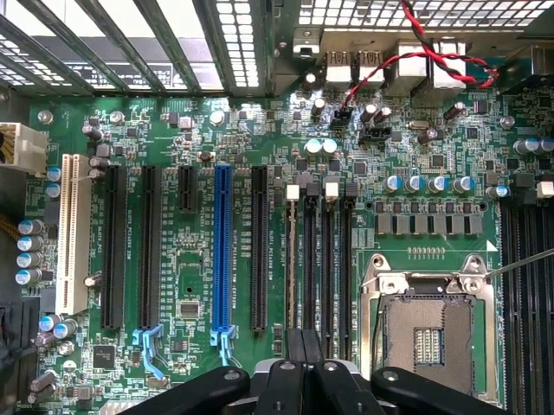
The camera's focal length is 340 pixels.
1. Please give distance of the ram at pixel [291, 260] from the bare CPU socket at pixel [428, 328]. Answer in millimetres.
88mm
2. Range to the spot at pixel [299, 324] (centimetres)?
19cm
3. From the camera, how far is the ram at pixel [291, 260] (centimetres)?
19cm
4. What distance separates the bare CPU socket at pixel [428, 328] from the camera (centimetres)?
19cm
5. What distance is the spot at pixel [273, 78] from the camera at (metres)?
0.18m
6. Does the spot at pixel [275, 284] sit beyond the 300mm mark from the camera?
nope
